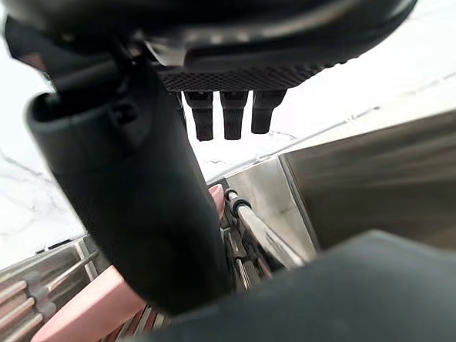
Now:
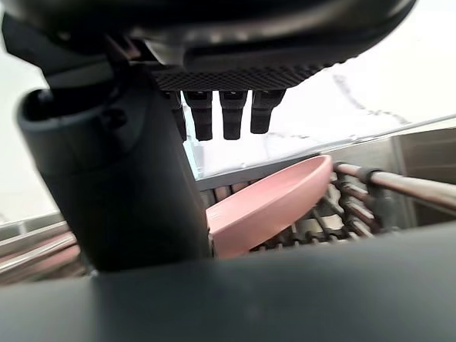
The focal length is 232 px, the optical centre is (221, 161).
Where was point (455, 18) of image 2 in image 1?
hidden
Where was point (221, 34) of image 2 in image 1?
on the gripper
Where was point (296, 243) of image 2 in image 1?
hidden
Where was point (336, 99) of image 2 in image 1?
hidden
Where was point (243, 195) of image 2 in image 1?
hidden
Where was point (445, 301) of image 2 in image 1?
out of view
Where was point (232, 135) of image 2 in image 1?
on the gripper
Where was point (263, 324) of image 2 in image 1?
out of view
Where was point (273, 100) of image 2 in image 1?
on the gripper
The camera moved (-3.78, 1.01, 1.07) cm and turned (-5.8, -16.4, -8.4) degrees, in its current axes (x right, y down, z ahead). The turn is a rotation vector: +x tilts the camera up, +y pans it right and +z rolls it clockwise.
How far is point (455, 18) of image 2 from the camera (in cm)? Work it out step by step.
In image 1: hidden, so can't triangulate
Depth: about 37.0 cm
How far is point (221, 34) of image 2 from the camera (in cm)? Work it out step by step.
In image 1: it moves with the camera, so can't triangulate
Depth: about 4.9 cm
